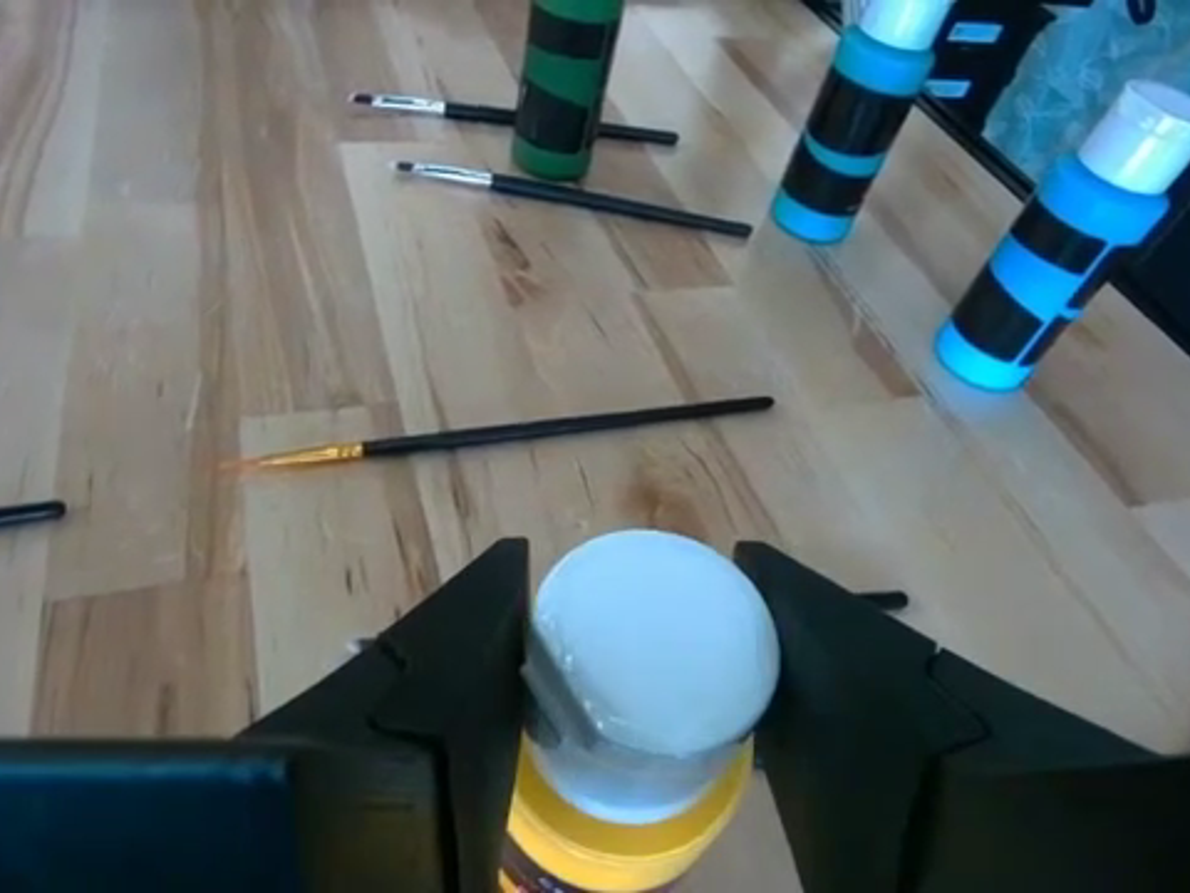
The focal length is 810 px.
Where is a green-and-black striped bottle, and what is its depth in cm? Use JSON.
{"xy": [564, 88], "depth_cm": 29.7}
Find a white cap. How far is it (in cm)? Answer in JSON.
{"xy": [650, 651], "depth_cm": 8.3}
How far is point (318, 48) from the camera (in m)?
0.369
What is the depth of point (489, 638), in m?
0.077
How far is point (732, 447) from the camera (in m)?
0.244
